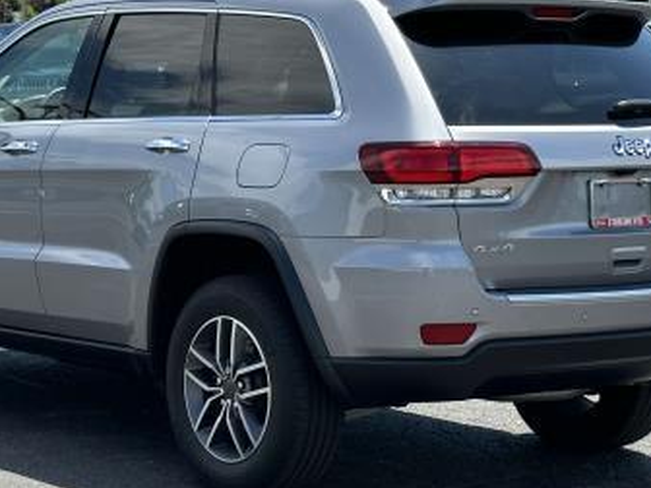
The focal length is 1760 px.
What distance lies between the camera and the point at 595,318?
583 cm

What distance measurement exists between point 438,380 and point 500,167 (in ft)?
2.35

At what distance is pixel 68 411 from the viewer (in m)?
7.91

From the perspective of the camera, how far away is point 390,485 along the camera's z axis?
653 cm

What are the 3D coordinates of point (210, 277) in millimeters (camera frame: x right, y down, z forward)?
(-423, 124, 6456)

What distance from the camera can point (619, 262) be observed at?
234 inches

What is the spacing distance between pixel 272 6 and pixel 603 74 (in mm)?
1213

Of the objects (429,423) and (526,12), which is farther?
(429,423)

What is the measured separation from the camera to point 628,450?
7154 mm

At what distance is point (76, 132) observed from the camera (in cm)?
688

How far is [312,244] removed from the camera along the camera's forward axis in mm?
5802

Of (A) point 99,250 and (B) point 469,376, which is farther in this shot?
(A) point 99,250

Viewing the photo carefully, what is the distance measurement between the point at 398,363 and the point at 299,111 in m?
0.98

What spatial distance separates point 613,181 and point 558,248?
338 millimetres

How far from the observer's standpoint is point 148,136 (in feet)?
21.4

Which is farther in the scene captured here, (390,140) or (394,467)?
(394,467)

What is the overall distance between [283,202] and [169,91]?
941 mm

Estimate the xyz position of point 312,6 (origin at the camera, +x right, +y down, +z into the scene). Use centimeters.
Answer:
(-4, -84, 623)

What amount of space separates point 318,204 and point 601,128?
39.6 inches

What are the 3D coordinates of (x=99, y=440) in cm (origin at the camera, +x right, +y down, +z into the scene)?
(-94, 82, 729)

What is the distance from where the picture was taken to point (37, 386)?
855 cm
